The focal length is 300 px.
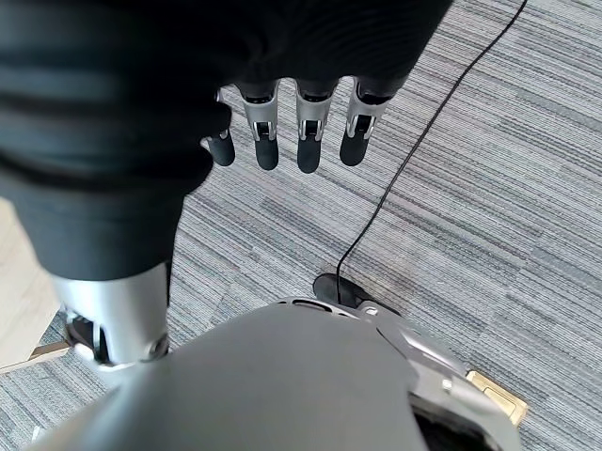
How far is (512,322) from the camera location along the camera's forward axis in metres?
0.527

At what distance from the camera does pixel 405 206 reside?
1.918 ft

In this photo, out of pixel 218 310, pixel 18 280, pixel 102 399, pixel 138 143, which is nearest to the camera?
pixel 138 143

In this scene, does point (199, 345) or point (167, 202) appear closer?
point (167, 202)

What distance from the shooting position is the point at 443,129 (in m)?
0.584

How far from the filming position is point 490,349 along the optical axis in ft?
1.740

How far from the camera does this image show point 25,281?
49.5 centimetres

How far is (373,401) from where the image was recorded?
88 millimetres

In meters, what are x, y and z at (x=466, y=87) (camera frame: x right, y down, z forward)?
(0.351, -0.299, 0.584)

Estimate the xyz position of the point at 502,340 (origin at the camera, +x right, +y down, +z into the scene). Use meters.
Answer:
(0.382, 0.178, 0.528)

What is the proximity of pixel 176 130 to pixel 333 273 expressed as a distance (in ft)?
1.852

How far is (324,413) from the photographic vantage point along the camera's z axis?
0.077 metres

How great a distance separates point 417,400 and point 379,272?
486mm

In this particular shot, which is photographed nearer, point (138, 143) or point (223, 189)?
point (138, 143)

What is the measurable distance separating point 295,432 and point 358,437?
17 millimetres

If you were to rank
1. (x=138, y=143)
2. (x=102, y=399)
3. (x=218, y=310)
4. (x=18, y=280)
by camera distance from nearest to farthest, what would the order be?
(x=138, y=143) < (x=102, y=399) < (x=18, y=280) < (x=218, y=310)

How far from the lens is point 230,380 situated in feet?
0.261

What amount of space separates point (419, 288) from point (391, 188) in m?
0.202

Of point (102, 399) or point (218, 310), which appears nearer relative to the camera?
point (102, 399)

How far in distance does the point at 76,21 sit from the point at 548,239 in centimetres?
69.5

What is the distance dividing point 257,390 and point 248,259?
568 mm

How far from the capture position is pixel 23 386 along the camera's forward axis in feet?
2.462

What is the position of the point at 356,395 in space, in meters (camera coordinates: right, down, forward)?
(0.021, 0.046, 0.089)
